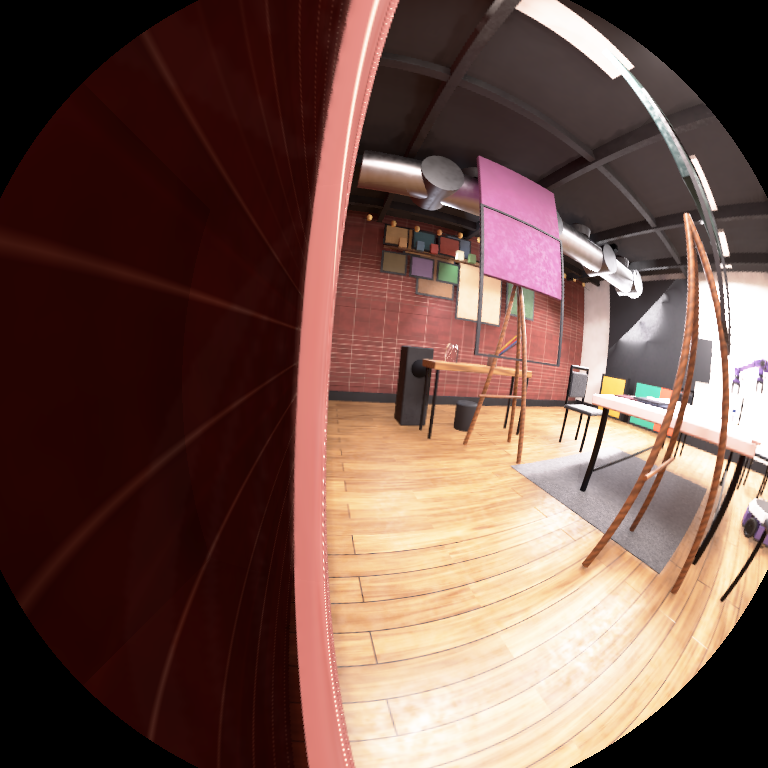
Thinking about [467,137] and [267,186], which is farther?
[467,137]

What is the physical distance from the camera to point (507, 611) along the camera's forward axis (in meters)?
0.642

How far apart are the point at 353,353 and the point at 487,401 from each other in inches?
103.82

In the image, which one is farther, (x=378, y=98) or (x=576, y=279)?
(x=576, y=279)

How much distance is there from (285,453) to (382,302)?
3.528m

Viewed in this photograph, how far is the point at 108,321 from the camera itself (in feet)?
0.298

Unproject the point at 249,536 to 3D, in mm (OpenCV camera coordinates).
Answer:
(-255, 289, 381)

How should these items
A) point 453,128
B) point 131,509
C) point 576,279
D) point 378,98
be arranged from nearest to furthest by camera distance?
point 131,509, point 378,98, point 453,128, point 576,279

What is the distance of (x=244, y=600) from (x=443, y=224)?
16.267 ft

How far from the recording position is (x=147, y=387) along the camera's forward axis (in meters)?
0.143

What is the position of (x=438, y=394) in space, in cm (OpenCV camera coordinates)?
(96.3, 18.5, 446.8)

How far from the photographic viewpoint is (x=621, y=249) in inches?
105.06

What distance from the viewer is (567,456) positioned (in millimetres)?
2198

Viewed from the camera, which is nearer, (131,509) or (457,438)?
(131,509)

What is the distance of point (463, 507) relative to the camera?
1431 millimetres

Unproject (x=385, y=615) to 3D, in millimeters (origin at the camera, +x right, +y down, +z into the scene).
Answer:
(5, 846, 670)

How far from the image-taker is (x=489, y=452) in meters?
2.352

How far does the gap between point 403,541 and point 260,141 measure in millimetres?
1479

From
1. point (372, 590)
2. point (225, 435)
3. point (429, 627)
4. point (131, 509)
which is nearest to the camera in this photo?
point (131, 509)

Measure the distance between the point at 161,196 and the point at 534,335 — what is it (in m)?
5.769

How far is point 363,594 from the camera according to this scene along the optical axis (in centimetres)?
76.7

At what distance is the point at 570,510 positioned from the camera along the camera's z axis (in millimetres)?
1283

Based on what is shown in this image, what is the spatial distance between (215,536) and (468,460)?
220.1cm
